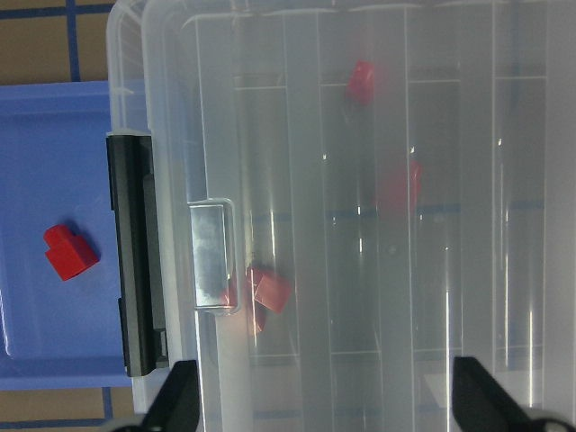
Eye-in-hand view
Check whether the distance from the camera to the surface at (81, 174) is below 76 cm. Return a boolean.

true

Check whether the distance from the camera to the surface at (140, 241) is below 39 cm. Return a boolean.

true

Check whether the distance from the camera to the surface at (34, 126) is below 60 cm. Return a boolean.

true

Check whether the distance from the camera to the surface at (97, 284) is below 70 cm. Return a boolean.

true

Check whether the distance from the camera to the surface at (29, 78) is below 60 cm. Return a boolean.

true

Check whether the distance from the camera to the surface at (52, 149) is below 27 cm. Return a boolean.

false

